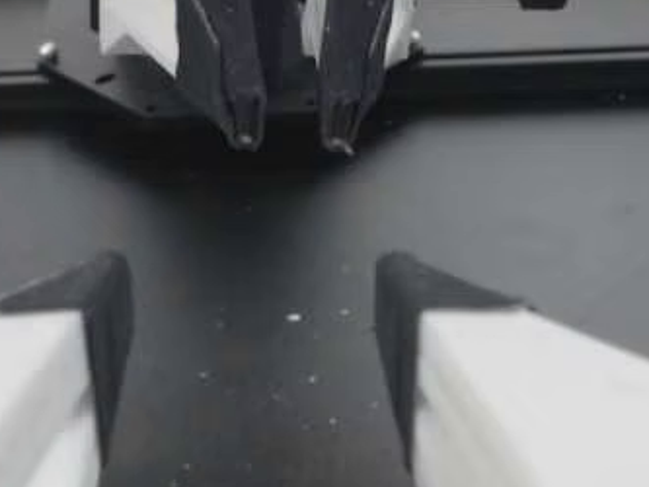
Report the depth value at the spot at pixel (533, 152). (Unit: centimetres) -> 62.1 centimetres
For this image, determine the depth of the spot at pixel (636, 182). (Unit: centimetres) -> 60.2 centimetres
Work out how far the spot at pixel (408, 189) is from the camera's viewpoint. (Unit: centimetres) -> 59.4 centimetres
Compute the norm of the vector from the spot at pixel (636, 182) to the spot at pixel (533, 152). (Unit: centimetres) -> 5.2 centimetres
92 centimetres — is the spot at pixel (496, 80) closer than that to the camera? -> yes
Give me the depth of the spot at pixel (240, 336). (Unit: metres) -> 0.506 metres
